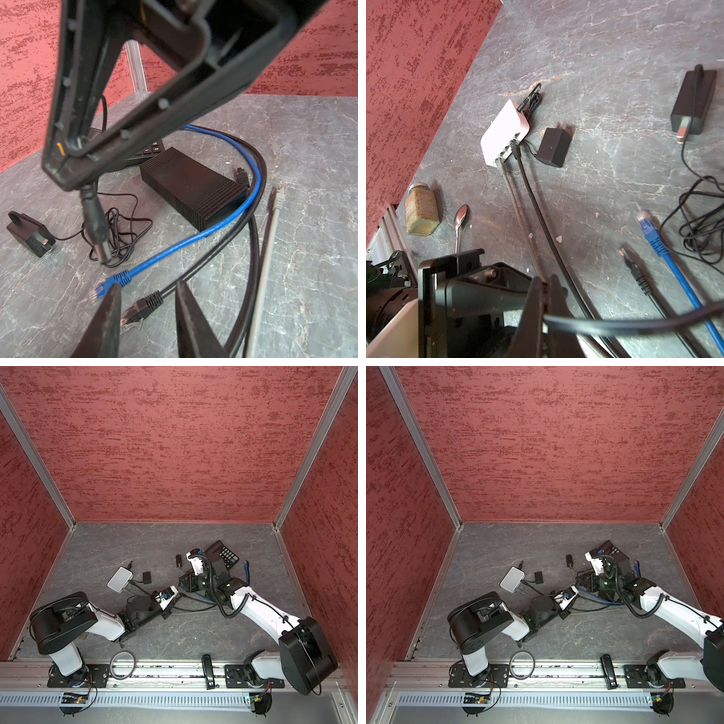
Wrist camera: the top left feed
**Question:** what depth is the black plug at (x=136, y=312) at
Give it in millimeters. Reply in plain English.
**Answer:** From where the picture was taken, the black plug at (x=136, y=312) is about 172 millimeters away.

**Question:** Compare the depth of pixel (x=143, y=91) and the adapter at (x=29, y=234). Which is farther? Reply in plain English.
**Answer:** From the camera's viewpoint, the farther of pixel (x=143, y=91) and the adapter at (x=29, y=234) is pixel (x=143, y=91).

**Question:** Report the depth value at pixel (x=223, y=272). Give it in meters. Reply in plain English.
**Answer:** The range from the camera to pixel (x=223, y=272) is 0.204 meters.

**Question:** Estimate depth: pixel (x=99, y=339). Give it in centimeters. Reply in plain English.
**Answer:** The distance from the camera to pixel (x=99, y=339) is 6.0 centimeters.

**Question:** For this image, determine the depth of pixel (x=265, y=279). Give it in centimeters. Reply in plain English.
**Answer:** The distance between the lens and pixel (x=265, y=279) is 19.1 centimeters.

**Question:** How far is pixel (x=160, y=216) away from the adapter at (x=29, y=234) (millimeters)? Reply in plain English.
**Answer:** As the crow flies, pixel (x=160, y=216) to the adapter at (x=29, y=234) is 158 millimeters.

